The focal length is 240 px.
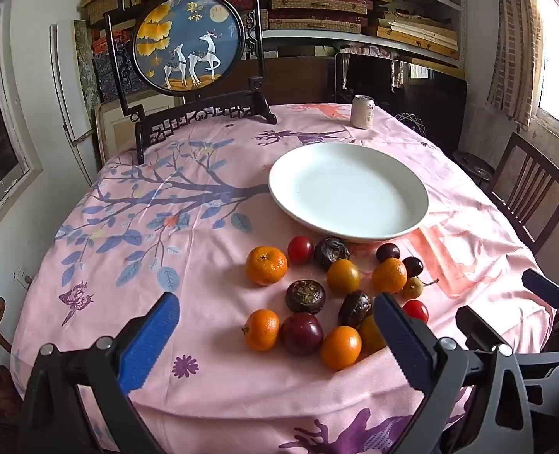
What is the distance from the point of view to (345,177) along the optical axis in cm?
40.4

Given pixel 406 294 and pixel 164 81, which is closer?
pixel 406 294

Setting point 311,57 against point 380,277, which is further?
point 311,57

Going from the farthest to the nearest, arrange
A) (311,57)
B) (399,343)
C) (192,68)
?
(311,57), (192,68), (399,343)

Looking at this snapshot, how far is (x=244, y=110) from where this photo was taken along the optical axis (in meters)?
0.647

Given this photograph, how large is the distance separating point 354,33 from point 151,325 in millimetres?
1545

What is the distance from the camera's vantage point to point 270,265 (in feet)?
0.804

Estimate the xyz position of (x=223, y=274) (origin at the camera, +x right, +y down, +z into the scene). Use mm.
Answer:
(-66, 56, 271)

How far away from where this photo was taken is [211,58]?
1.621 ft

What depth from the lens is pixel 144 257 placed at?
28.8cm

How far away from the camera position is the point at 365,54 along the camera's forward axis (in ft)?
3.479

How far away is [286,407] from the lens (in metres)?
0.140

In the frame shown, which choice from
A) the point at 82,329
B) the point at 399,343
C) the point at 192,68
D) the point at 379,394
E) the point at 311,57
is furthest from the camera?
the point at 311,57

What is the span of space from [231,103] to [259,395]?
0.675 m

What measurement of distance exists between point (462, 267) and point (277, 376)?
281mm

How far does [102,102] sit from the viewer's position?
1.069 metres

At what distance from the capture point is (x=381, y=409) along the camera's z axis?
0.147 metres

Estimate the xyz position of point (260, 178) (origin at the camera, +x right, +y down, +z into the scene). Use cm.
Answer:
(-3.3, -8.4, 40.8)

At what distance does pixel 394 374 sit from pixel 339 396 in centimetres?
6.0

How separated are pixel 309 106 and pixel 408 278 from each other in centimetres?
70.4

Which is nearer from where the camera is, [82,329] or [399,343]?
[399,343]

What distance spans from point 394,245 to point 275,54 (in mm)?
1326

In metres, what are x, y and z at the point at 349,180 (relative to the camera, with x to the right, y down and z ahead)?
(0.121, -0.080, 0.395)
